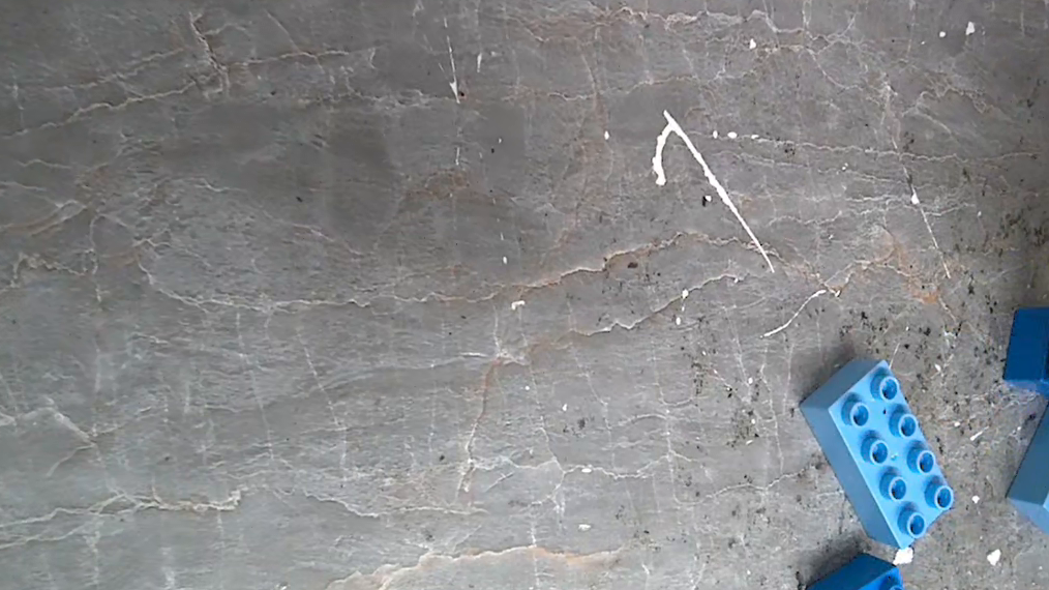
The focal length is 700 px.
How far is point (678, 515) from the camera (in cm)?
25.7
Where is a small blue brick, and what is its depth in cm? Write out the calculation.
Pixel: (880, 456)
Opposite edges: (836, 373), (923, 534)
Span in the image = sqrt((923 - 836)**2 + (534 - 373)**2) = 183 px
True span ~ 6.8 cm
Depth = focal length * true span / span in the image = 700 * 6.8 / 183 = 26.0 cm
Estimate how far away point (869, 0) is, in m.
0.285
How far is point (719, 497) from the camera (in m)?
0.263
